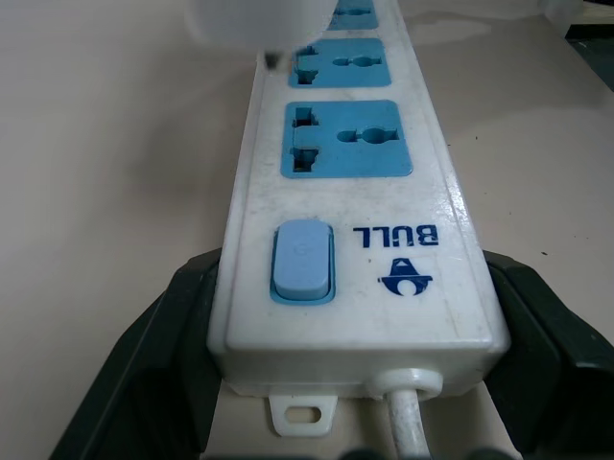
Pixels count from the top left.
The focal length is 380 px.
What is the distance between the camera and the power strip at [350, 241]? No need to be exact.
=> The camera sees the power strip at [350, 241] at a depth of 8 cm.
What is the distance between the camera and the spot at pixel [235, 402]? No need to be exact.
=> The camera sees the spot at pixel [235, 402] at a depth of 9 cm.
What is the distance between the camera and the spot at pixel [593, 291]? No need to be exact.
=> The camera sees the spot at pixel [593, 291] at a depth of 11 cm.
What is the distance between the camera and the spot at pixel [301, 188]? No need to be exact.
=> The camera sees the spot at pixel [301, 188] at a depth of 9 cm.
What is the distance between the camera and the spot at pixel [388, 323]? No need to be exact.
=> The camera sees the spot at pixel [388, 323] at a depth of 7 cm.
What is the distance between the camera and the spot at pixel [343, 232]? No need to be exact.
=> The camera sees the spot at pixel [343, 232] at a depth of 8 cm.
